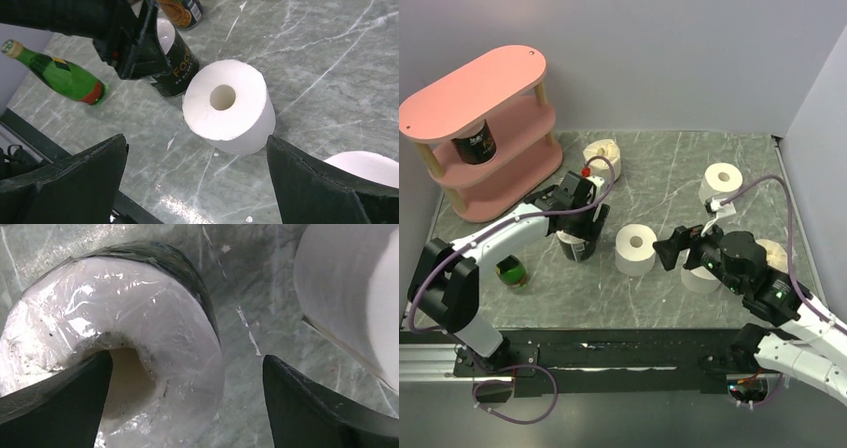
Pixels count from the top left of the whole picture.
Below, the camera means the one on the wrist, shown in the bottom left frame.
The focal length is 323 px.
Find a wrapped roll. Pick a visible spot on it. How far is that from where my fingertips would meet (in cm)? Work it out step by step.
Where the fingertips would meet: pixel (185, 361), depth ~ 14.9 cm
Wrapped roll: pixel (175, 312), depth ~ 12.8 cm
Forward = object depth - fingertip depth = 12.8 - 14.9 = -2.1 cm
Right of the fingertips ~ -0.3 cm
Down from the fingertips ~ -2.2 cm
Distance = sqrt(forward**2 + right**2 + down**2) = sqrt((-2.1)**2 + (-0.3)**2 + (-2.2)**2) = 3.1 cm
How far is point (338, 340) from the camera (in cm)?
19.1
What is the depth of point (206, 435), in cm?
27.1
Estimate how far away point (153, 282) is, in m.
0.125
